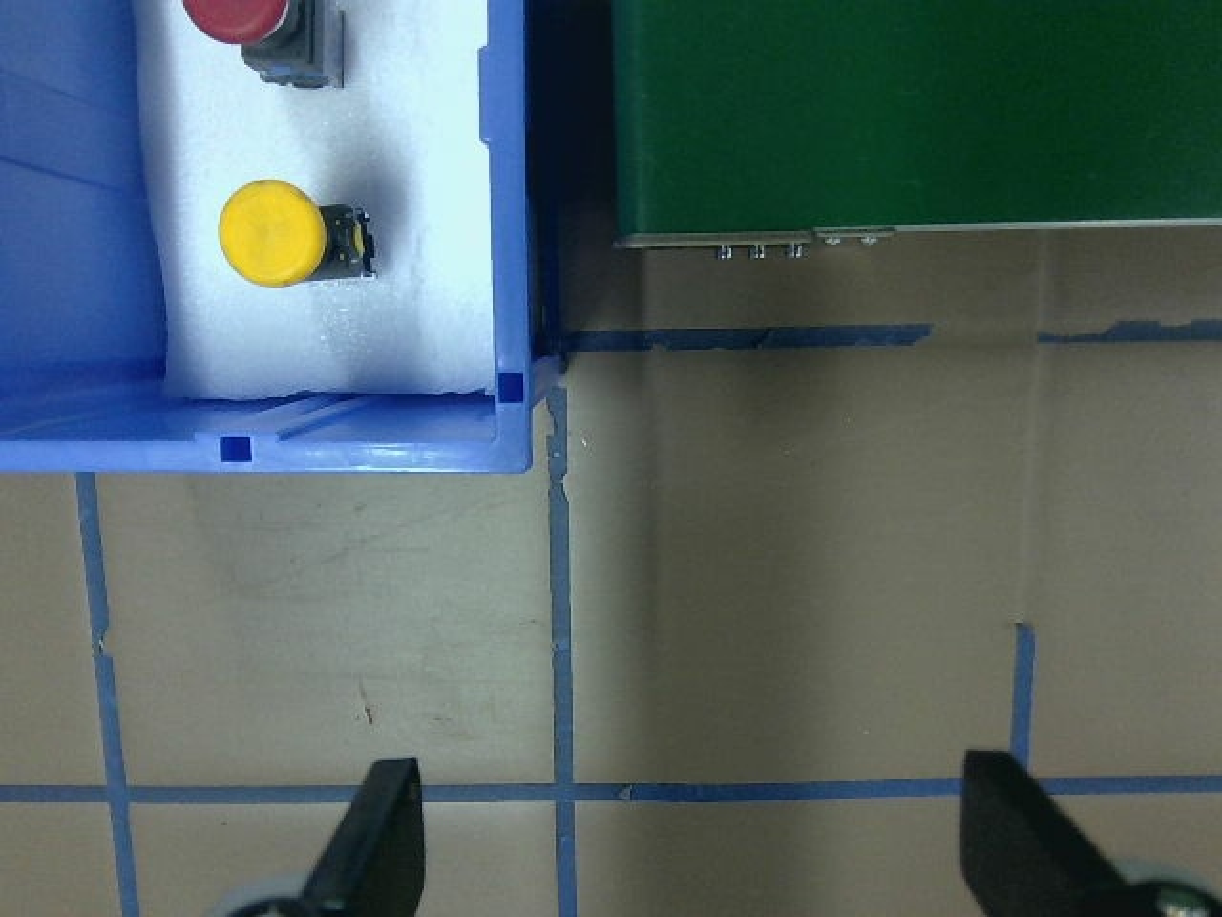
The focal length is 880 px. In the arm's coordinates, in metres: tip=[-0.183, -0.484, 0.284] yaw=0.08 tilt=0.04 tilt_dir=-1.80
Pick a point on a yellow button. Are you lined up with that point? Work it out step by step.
Yellow button: pixel (266, 234)
Spot straight below the gripper: (648, 492)
Gap right in the picture ≈ -0.141 m
Gap up in the picture ≈ 0.117 m
Picture right, in the arm's axes = (cos(yaw), sin(yaw)) = (cos(0.08), sin(0.08)) = (0.997, 0.080)
Picture up, in the arm's axes = (-sin(yaw), cos(yaw)) = (-0.080, 0.997)
Move = gap right × picture right + gap up × picture up = -0.141 × (0.997, 0.080) + 0.117 × (-0.080, 0.997) = (-0.150, 0.105) m
Target = tip + move = (-0.183, -0.484) + (-0.150, 0.105) = (-0.333, -0.379) m
Length of the move = √((-0.150)² + 0.105²) = 0.183 m
Lined up (within 0.02 m)? 0.183 ≥ 0.02, so no
